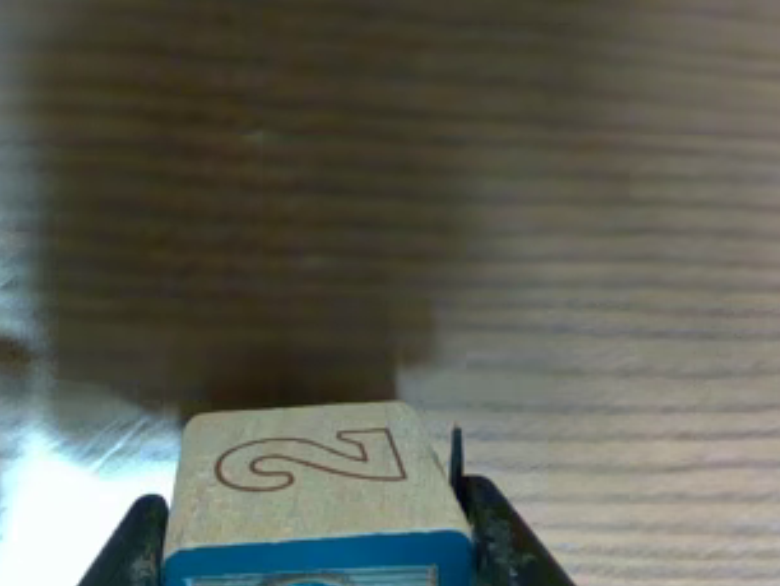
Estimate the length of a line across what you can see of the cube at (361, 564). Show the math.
Real size ≈ 2.8 cm
Opposite edges: (164, 564), (470, 564)
Size in the image = 470 - 164 = 306 px
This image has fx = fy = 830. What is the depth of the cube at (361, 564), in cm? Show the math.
Distance = focal length × real size / size in the image = 830 × 2.8 / 306 = 7.6 cm
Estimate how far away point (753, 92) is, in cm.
11.4
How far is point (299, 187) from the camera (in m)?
0.11
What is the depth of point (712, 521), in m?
0.13
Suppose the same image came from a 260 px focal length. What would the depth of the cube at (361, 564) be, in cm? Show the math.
Distance = focal length × real size / size in the image = 260 × 2.8 / 306 = 2.4 cm
